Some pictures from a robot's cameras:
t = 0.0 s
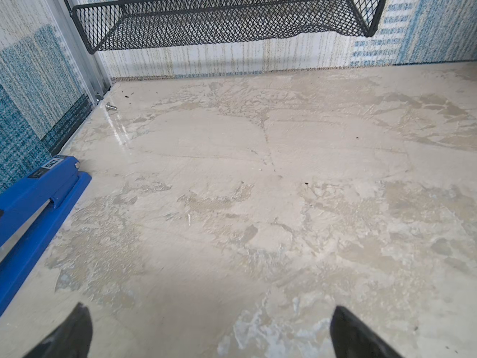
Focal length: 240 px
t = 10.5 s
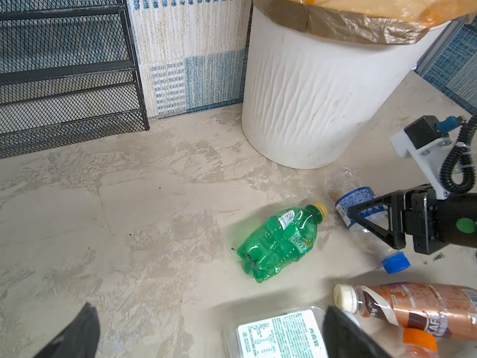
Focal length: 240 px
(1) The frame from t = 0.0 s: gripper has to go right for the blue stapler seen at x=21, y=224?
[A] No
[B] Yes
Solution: [A] No
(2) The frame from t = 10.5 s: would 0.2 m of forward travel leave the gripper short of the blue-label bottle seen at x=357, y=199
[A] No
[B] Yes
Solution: [B] Yes
